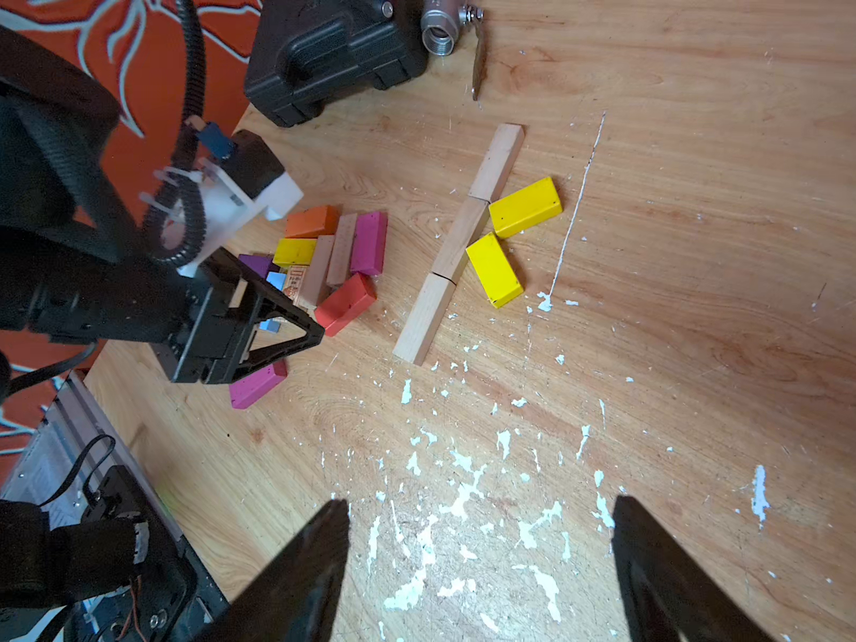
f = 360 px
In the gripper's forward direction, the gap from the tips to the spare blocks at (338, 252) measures 0.30 m.
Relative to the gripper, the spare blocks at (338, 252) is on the left.
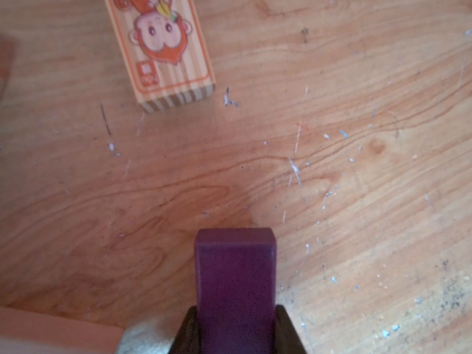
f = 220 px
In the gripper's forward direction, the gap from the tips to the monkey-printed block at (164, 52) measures 0.03 m.
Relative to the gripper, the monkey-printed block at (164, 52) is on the left.
